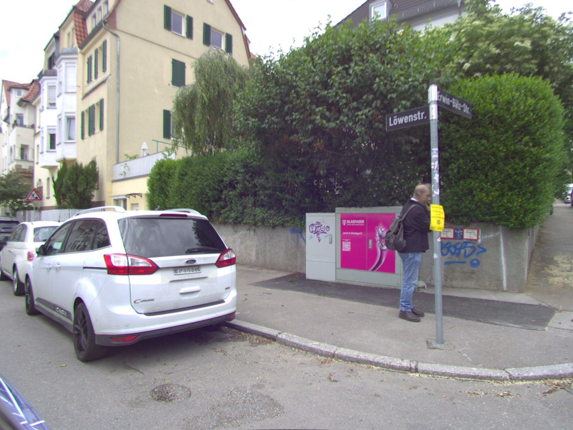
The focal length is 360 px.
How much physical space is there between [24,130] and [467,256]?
4208 centimetres

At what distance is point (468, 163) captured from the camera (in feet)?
20.1

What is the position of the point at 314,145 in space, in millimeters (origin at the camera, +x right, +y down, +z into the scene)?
(478, -1118, 5936)

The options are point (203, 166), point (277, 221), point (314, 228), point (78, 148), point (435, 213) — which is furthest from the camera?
point (78, 148)

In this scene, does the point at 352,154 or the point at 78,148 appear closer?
the point at 352,154

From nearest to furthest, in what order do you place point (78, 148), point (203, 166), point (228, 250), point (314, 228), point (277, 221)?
point (228, 250) → point (314, 228) → point (277, 221) → point (203, 166) → point (78, 148)

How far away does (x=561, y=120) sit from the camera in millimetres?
5694

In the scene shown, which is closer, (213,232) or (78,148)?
(213,232)

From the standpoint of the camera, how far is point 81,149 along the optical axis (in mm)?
22758

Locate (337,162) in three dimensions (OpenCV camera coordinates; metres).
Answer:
(1.08, -1.07, 7.51)

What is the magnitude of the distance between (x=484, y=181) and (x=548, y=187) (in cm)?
93

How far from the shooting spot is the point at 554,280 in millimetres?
6563

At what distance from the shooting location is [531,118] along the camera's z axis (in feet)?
18.3

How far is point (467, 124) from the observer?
6.09 metres

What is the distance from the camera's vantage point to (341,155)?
6527 mm

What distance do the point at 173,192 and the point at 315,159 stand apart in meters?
6.47

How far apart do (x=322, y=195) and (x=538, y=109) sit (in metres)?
4.28

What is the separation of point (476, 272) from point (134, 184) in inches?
620

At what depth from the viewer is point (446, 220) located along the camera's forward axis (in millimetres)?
4068

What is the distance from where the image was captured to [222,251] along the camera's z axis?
14.8ft

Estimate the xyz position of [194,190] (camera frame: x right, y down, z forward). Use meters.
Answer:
(-2.88, -0.76, 11.34)

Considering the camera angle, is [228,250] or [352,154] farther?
[352,154]

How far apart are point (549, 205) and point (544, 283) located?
1531 mm
